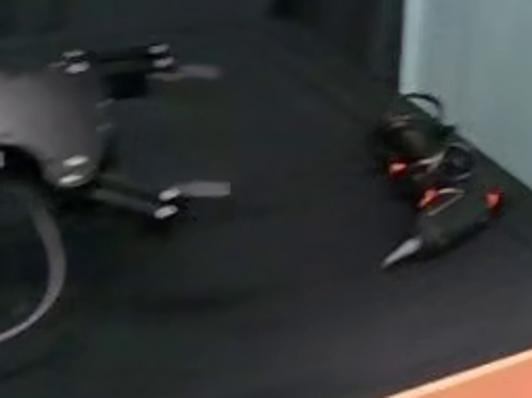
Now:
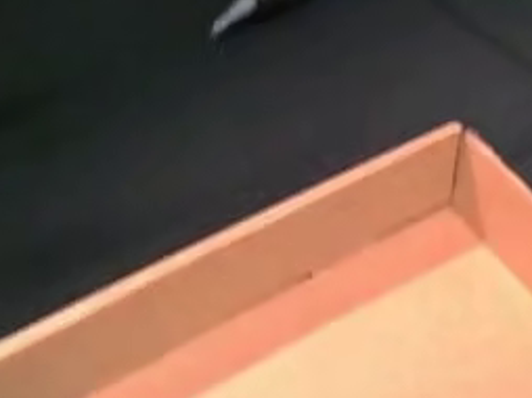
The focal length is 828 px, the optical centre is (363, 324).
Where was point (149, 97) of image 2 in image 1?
[337, 302]
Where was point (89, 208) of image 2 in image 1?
[296, 372]
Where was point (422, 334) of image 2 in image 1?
out of view
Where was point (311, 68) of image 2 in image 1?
[457, 295]
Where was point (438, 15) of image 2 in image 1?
out of view
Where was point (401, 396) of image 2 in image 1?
out of view
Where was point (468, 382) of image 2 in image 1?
out of view
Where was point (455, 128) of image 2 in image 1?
out of view
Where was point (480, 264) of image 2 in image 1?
out of view
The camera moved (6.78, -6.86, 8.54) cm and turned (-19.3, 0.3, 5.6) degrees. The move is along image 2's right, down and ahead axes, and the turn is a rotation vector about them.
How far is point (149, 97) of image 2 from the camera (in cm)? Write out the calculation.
Match in image 1: (337, 302)
Lens distortion: small
Without the rotation = (337, 302) rotated by (19.3, -0.3, -5.6) degrees = (314, 13)
Disparity in x = 314 - 149 = 165 px
Pixels from centre = 314 - 363 = -49 px
Depth = (focal length × move right - pixels from centre × move ahead) / disparity = (828 × 6.78 - (-49) × 8.54) / 165 = (5613.84 - (-418.46)) / 165 = 6032.3 / 165 = 36.6 cm
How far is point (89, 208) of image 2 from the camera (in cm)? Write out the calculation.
Match in image 1: (296, 372)
Lens distortion: small
Without the rotation = (296, 372) rotated by (19.3, -0.3, -5.6) degrees = (280, 94)
Disparity in x = 280 - 89 = 191 px
Pixels from centre = 280 - 363 = -83 px
Depth = (focal length × move right - pixels from centre × move ahead) / disparity = (828 × 6.78 - (-83) × 8.54) / 191 = (5613.84 - (-708.82)) / 191 = 6322.66 / 191 = 33.1 cm
